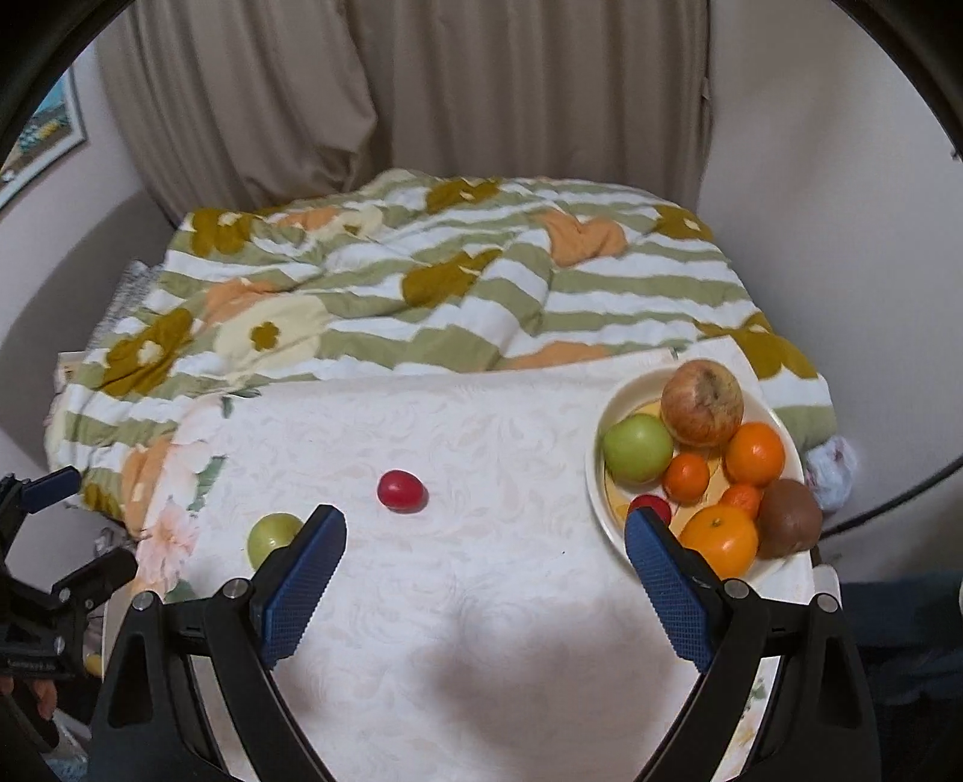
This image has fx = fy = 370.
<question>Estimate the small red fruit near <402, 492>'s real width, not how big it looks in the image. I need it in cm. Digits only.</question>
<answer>3.7</answer>
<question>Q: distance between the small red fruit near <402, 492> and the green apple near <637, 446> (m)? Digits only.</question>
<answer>0.170</answer>
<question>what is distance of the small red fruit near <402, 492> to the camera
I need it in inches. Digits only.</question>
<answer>10.3</answer>
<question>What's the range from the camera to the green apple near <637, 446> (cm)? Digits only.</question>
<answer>23.6</answer>
